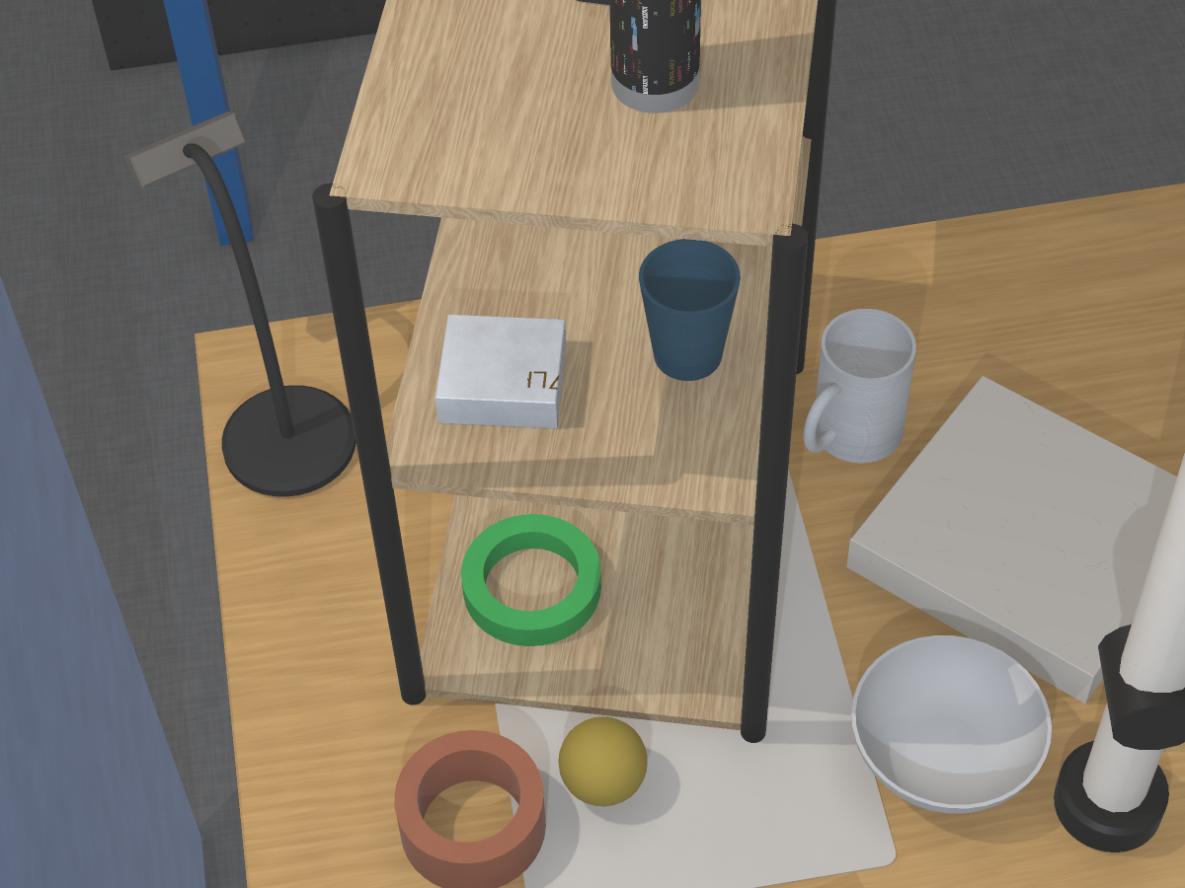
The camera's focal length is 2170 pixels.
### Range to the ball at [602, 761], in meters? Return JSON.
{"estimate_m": 1.59}

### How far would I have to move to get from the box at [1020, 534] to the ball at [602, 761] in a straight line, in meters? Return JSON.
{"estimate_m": 0.40}

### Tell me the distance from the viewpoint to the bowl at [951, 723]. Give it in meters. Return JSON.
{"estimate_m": 1.67}

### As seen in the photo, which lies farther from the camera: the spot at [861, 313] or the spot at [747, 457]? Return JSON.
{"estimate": "spot at [861, 313]"}

